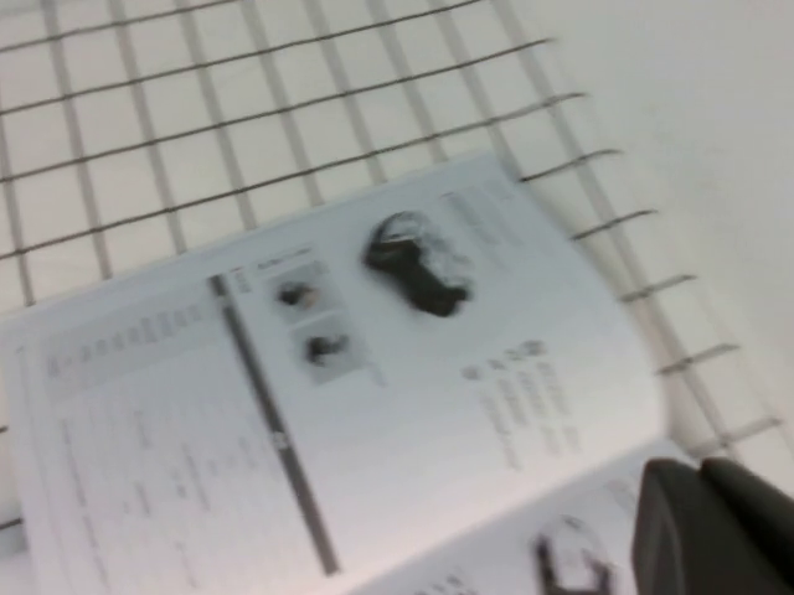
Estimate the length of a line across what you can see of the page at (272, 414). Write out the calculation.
Physical span ≈ 29.4 cm
Edges: (24, 502), (610, 296)
Span in the image = √((610 − 24)² + (502 − 296)²) = 621 px
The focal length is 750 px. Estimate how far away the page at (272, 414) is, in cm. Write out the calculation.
Distance = focal length × physical span ÷ span in the image = 750 × 29.4 ÷ 621 = 35.5 cm
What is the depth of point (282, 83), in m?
0.486
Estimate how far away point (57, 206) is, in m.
0.436
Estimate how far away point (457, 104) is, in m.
0.491
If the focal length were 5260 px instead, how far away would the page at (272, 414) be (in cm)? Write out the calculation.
Distance = focal length × physical span ÷ span in the image = 5260 × 29.4 ÷ 621 = 249.0 cm
